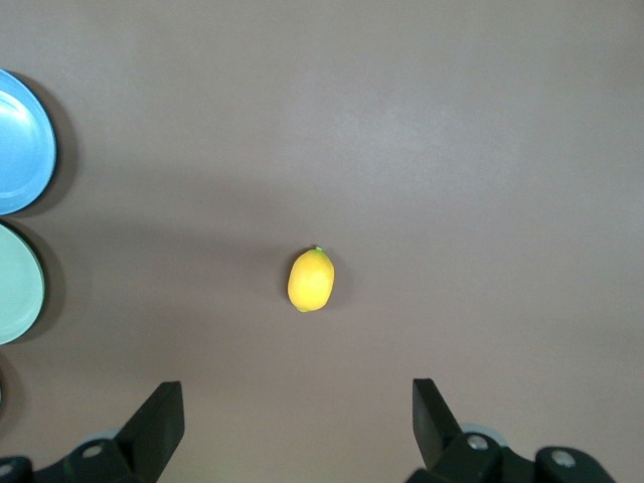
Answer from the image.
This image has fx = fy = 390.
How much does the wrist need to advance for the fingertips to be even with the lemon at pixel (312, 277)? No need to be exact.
35 cm
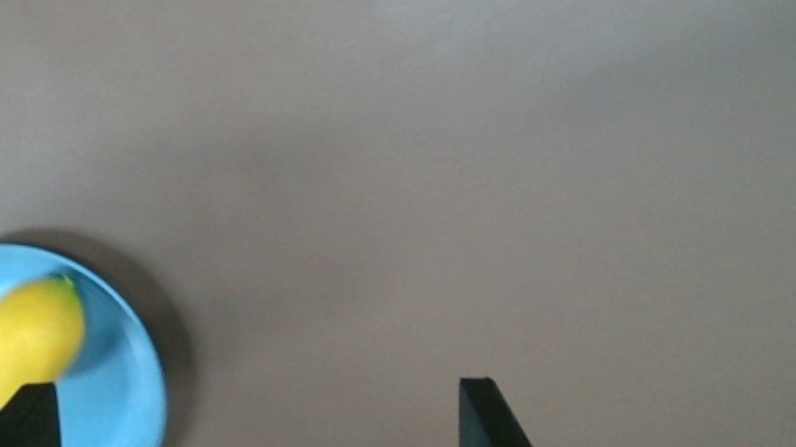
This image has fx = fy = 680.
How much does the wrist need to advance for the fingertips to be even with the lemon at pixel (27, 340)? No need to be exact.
23 cm
